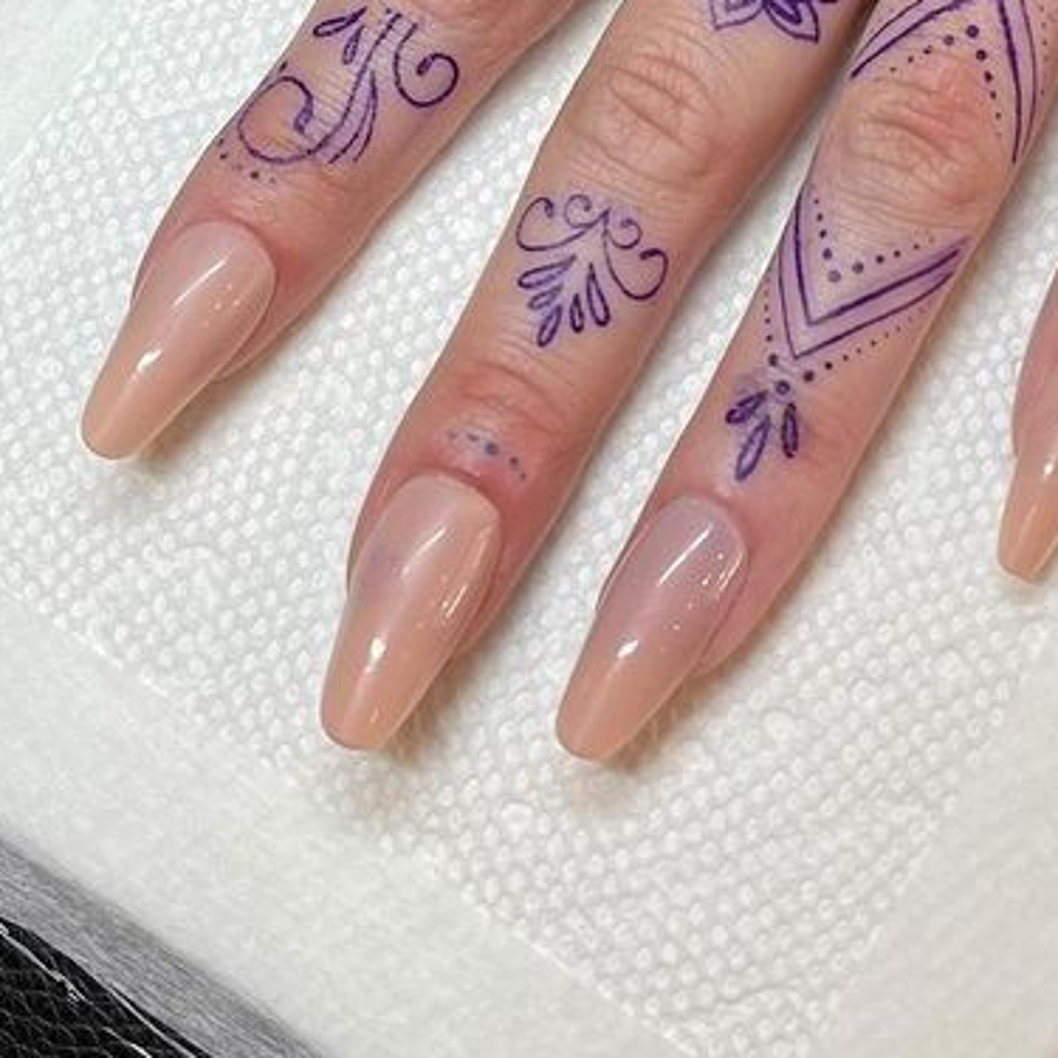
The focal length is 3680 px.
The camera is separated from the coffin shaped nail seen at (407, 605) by thirty-one centimetres.
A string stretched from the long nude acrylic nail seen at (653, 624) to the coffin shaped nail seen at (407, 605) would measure two centimetres.
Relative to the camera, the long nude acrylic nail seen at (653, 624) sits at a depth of thirty-one centimetres.
